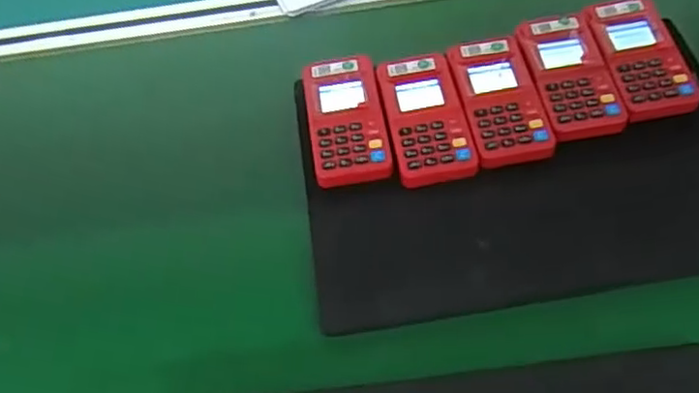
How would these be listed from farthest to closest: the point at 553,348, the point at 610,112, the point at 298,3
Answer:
the point at 298,3
the point at 610,112
the point at 553,348

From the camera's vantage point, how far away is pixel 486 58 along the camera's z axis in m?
0.560

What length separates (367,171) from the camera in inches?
20.34

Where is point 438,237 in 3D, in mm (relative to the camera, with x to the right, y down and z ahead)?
(66, 31, 495)

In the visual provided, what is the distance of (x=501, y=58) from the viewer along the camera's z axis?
0.558m

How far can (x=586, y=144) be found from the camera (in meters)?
0.520

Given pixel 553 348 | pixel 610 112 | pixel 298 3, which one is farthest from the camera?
pixel 298 3

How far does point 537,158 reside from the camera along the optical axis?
51.4 centimetres

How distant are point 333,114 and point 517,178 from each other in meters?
0.155

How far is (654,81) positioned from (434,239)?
22.3 centimetres

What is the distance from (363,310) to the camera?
1.557 ft

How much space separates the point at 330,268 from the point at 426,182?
0.328ft

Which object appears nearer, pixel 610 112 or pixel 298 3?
pixel 610 112

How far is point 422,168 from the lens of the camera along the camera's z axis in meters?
0.512

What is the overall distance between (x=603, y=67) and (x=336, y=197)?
0.801 ft

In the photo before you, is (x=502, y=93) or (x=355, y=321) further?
(x=502, y=93)

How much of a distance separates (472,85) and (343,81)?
10.7 cm

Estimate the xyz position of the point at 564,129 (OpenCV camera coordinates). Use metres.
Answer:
(0.168, -0.052, 0.519)

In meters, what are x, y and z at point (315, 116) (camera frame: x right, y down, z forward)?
(-0.028, -0.065, 0.545)

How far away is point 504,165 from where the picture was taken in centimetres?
51.5

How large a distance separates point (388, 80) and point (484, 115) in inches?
3.35

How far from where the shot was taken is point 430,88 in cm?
54.7

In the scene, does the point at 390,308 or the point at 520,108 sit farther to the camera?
the point at 520,108
